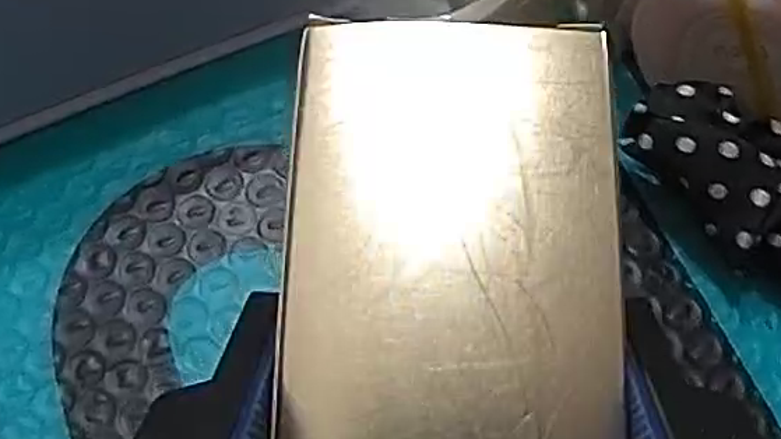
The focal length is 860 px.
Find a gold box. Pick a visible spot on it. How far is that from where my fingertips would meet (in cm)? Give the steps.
Where the fingertips would meet: pixel (436, 317), depth ≈ 13.1 cm
Gold box: pixel (446, 420), depth ≈ 9.9 cm
Ahead = object depth - fingertip depth = 9.9 - 13.1 = -3.2 cm
Right of the fingertips ≈ 0.1 cm
Down from the fingertips ≈ 0.5 cm
Distance = √(ahead² + right² + down²) = √((-3.2)² + 0.1² + 0.5²) = 3.2 cm
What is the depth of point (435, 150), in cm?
11.4
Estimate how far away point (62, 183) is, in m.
0.173
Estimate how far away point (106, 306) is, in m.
0.157
